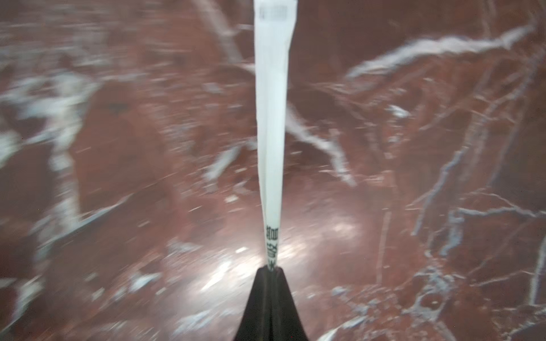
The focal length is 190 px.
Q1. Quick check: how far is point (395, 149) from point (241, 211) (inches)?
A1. 4.9 in.

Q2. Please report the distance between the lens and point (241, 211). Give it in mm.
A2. 150 mm.

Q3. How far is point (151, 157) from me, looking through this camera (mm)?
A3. 145 mm.

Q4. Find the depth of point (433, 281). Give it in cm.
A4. 15.9 cm.

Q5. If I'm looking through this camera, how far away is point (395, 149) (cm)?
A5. 14.4 cm.

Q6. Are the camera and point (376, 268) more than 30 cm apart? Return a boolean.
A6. False

